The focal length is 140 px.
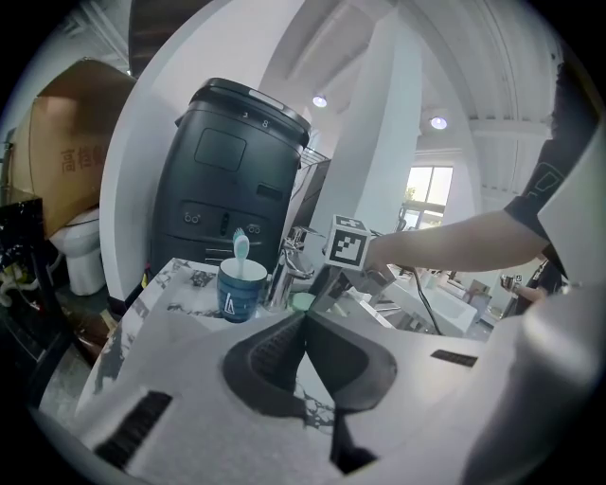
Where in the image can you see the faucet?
(289,266)

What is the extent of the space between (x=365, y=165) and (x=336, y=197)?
0.142 meters

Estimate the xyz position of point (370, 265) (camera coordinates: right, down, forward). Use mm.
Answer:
(122, 43, 245)

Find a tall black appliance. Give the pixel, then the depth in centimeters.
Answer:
(228, 180), 44.0 centimeters

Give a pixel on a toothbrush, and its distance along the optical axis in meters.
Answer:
(240,244), 0.128 meters

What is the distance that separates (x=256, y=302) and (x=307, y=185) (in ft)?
2.914

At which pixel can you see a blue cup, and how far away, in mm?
(242, 288), 183 mm

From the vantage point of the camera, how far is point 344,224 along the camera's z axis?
22.8 cm

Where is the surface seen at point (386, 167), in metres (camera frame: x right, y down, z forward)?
(0.250, -0.226, 0.366)

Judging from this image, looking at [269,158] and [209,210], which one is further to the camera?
[269,158]

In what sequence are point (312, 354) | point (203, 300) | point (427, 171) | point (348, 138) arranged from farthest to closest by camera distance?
point (427, 171)
point (348, 138)
point (203, 300)
point (312, 354)

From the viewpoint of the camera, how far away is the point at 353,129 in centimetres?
43.2

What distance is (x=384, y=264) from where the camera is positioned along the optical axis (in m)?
0.245

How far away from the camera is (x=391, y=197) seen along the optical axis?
40.9cm

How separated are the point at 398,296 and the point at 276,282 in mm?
617

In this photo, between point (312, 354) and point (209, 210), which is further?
point (209, 210)

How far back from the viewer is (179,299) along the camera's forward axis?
0.636 feet

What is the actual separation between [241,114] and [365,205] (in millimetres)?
521

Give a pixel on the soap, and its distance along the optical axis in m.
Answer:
(300, 300), 0.295 m

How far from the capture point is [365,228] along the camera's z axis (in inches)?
8.86

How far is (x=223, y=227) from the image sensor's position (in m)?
0.483

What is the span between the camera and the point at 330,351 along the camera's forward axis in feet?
0.238
